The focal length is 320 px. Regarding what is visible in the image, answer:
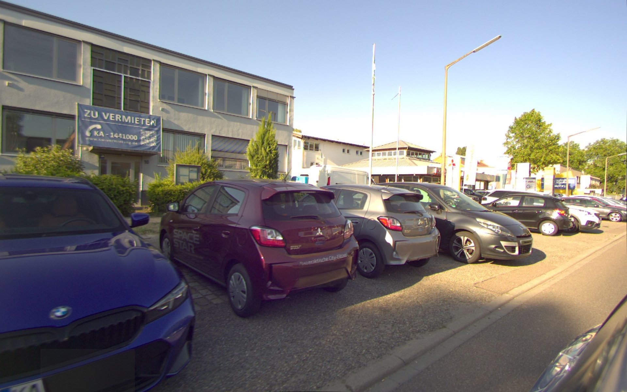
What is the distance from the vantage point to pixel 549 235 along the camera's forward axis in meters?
11.6

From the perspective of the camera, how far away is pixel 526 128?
5233 cm

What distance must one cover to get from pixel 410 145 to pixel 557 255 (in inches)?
1323

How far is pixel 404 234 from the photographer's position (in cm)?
514

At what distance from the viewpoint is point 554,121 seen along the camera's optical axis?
51937 millimetres

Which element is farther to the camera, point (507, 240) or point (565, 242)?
point (565, 242)

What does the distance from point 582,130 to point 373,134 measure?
3212 cm

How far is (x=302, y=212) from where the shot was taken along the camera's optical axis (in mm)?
3961

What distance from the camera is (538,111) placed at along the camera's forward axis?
52.5 m

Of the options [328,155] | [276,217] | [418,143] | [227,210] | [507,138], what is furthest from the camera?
[507,138]

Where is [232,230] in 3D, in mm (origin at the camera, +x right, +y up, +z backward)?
(-878, -418, -3713)

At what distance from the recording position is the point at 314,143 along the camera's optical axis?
45.9 meters

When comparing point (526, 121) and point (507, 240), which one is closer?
point (507, 240)

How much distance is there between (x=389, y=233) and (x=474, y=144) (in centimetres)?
2783

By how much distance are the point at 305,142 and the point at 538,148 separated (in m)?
37.1

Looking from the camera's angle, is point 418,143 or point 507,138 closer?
point 418,143

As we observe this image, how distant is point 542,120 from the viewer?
51.7 m

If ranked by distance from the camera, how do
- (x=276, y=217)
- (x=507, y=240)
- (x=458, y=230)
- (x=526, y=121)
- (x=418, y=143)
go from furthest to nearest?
(x=526, y=121), (x=418, y=143), (x=458, y=230), (x=507, y=240), (x=276, y=217)

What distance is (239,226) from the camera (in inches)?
143

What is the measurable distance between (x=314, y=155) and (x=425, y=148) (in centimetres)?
1483

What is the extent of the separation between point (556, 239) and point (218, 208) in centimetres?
1125

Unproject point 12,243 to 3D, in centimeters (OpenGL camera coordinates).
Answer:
(-227, -38, -248)

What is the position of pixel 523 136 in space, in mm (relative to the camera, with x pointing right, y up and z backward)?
(34881, 8761, -52651)
